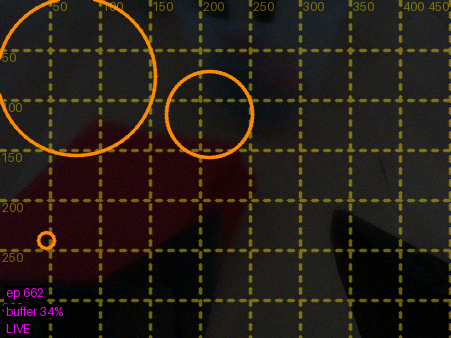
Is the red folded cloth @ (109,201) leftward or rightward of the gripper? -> Left
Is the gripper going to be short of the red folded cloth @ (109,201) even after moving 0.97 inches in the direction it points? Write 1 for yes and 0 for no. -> 1
